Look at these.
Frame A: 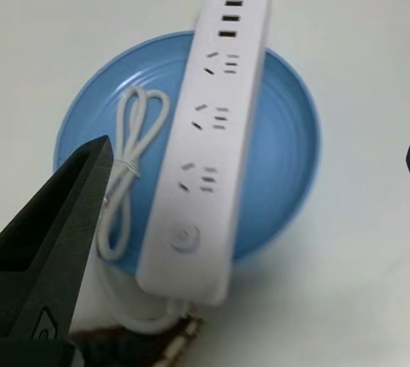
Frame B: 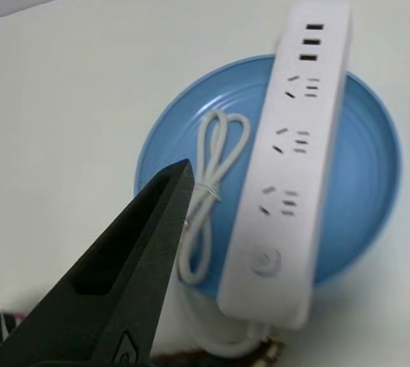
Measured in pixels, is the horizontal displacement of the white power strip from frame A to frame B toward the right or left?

Right.

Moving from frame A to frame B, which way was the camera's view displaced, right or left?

Left.

